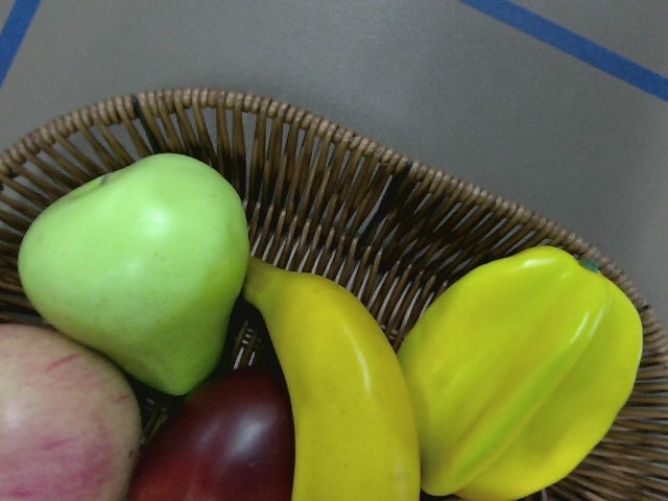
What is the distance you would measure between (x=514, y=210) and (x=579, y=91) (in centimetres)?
8.9

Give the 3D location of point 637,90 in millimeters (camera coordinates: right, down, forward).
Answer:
(142, -74, 225)

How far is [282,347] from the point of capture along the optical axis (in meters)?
0.159

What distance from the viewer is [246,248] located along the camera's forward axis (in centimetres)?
16.7

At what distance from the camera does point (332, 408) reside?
5.66 inches

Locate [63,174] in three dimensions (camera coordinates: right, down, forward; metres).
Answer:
(-0.104, -0.028, 0.185)

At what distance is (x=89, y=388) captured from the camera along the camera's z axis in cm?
15.1

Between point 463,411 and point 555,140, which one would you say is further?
point 555,140

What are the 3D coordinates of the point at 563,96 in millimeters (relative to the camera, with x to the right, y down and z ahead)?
(107, -71, 224)

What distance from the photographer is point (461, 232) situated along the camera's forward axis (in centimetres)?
19.3

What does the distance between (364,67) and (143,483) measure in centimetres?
19.1

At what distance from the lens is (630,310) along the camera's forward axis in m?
0.160

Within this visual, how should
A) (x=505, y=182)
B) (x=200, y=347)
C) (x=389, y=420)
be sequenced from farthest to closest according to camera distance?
(x=505, y=182), (x=200, y=347), (x=389, y=420)

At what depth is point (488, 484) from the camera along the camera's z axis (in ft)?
0.539

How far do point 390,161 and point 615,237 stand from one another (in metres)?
0.124

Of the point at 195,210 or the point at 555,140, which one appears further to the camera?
the point at 555,140

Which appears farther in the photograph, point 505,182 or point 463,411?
point 505,182

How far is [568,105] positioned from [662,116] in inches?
1.80

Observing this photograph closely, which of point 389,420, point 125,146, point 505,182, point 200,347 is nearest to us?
point 389,420

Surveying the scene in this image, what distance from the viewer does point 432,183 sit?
0.588 feet

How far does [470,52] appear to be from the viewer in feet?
0.728

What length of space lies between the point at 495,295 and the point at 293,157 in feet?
0.302

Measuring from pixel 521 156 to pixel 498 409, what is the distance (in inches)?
4.92
